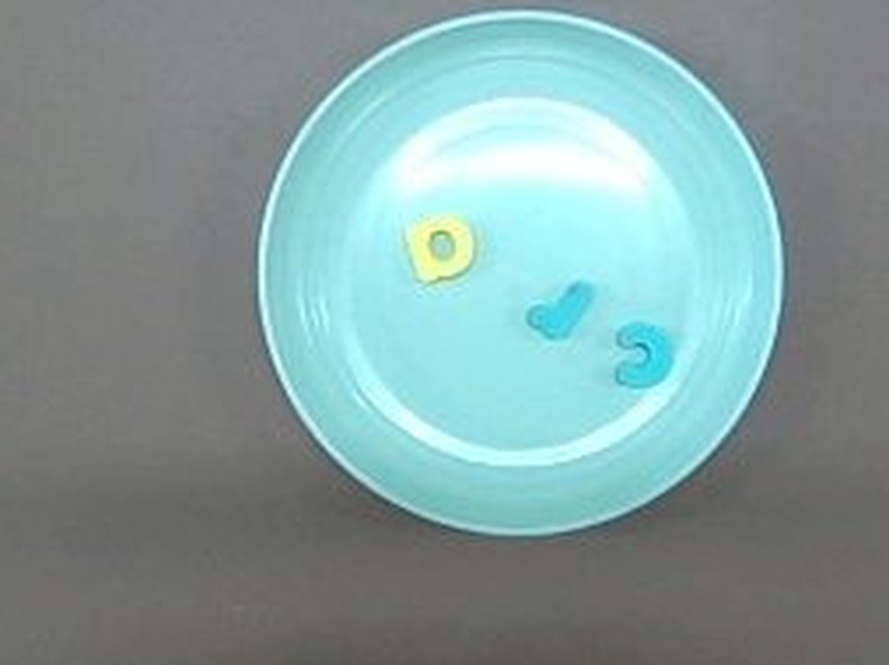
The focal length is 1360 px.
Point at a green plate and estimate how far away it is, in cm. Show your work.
Pixel: (505, 155)
Opposite edges: (257, 274), (785, 274)
Apparent size = 785 - 257 = 528 px
Real size ≈ 19.9 cm
Distance from the camera = focal length * real size / apparent size = 1360 * 19.9 / 528 = 51.3 cm
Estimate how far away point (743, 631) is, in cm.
54.6
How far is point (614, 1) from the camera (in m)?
0.529
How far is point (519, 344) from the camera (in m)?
0.532
